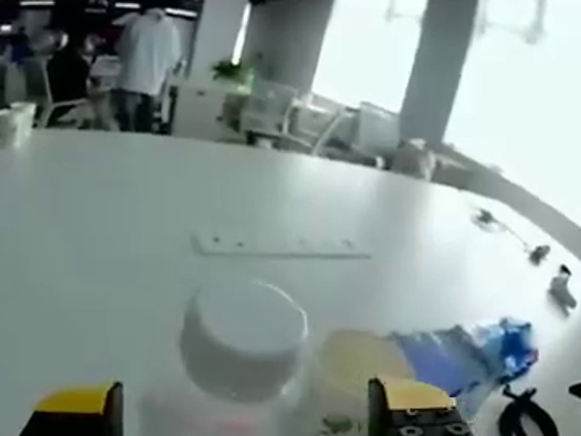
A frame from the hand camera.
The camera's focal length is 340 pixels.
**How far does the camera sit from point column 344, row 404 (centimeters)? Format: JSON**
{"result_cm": 18.8}

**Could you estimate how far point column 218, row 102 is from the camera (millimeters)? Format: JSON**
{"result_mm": 3023}

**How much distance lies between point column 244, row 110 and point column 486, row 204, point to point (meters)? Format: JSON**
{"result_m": 2.321}

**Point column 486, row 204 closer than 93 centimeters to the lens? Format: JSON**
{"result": false}

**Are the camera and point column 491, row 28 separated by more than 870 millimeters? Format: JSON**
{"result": true}

